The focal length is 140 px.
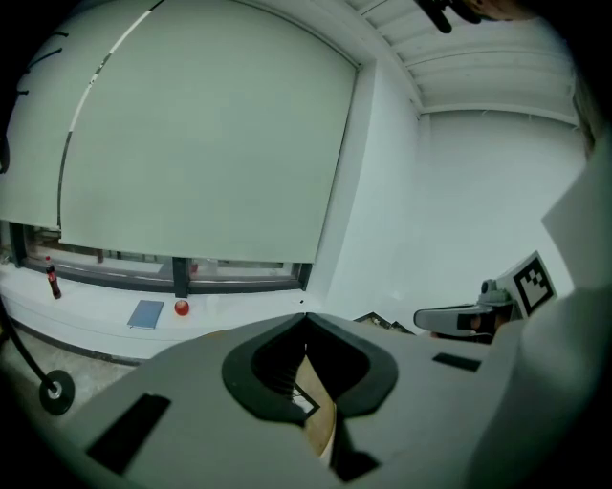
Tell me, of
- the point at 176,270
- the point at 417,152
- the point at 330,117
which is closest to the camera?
the point at 176,270

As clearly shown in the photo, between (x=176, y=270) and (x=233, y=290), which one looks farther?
(x=233, y=290)

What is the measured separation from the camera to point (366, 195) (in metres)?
0.941

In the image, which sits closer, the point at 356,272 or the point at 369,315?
the point at 356,272

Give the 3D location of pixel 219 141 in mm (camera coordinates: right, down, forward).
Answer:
(-426, -513, 565)

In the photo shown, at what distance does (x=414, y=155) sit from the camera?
4.138 ft

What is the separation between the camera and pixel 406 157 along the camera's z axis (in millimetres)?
1160

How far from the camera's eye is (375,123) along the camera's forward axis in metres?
0.820

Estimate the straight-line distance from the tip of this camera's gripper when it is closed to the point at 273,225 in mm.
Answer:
789

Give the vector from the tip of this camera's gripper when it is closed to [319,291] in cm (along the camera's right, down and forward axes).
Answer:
(10.2, 30.7, 96.7)

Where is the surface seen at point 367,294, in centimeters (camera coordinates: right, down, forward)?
(62.7, 50.3, 135.4)

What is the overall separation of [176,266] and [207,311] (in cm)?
30.9

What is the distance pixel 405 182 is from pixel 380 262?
861mm

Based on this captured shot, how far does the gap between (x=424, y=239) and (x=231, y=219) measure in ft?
5.902

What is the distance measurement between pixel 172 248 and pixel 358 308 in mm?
1541

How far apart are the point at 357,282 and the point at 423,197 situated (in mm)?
1254

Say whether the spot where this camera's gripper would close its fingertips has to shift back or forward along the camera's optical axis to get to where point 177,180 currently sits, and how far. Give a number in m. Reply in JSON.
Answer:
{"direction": "forward", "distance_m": 0.405}

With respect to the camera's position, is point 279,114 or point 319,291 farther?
point 319,291

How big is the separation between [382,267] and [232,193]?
1421 mm

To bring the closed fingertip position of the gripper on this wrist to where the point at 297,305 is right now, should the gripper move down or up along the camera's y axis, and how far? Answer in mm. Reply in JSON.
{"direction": "down", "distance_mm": 379}

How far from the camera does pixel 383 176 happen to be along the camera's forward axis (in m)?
1.003

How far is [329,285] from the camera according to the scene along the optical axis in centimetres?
100.4

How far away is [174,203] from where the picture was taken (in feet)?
1.764

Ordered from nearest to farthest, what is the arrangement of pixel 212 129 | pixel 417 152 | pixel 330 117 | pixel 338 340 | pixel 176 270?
1. pixel 338 340
2. pixel 212 129
3. pixel 176 270
4. pixel 330 117
5. pixel 417 152

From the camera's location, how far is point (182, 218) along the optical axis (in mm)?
576

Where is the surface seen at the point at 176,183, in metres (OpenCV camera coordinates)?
(-0.609, -0.290, 0.518)

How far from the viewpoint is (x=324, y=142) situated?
34.40 inches
